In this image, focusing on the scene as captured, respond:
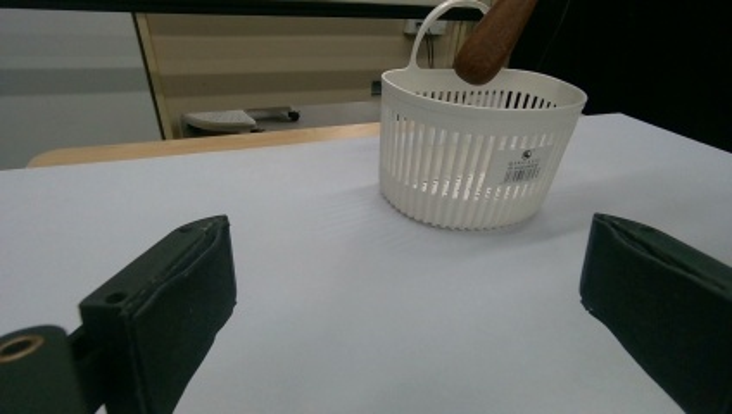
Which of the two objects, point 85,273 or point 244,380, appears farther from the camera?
point 85,273

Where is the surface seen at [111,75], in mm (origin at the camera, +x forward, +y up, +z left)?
(1141, 407, 784)

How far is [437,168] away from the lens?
0.268 meters

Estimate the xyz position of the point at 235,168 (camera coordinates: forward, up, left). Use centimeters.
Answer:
(36.3, 3.8, 12.7)

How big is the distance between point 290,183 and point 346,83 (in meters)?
1.251

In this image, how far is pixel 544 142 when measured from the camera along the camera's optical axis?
259mm

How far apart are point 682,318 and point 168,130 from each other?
1475mm

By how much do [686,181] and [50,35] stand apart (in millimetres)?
1450

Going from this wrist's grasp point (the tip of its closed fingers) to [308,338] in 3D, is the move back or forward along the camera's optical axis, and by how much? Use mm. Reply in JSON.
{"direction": "forward", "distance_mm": 88}

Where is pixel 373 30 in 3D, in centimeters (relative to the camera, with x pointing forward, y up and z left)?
(142.2, 67.5, -2.7)

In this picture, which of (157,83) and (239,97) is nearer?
(157,83)

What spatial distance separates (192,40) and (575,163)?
1.222 m

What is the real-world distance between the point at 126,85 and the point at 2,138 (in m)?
0.376

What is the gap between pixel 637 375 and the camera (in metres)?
0.194

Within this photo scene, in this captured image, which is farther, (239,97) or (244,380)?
(239,97)

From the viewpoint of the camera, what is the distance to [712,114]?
845mm

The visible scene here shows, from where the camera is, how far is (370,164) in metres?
0.389

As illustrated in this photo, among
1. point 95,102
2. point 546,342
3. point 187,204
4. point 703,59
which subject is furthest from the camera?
point 95,102

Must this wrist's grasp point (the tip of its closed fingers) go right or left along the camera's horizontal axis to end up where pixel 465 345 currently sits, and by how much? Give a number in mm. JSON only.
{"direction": "right", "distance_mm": 44}

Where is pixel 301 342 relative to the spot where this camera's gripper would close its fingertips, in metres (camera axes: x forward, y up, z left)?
(0.085, -0.064, 0.044)

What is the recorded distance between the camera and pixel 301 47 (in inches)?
53.26

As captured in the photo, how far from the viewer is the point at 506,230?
0.301m

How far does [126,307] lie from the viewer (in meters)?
0.056

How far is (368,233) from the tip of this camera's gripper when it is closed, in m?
0.172

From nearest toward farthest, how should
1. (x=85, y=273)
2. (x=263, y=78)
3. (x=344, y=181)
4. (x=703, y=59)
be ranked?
1. (x=85, y=273)
2. (x=344, y=181)
3. (x=703, y=59)
4. (x=263, y=78)

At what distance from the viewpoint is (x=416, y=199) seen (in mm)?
290

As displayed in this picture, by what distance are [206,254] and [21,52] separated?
139.4 centimetres
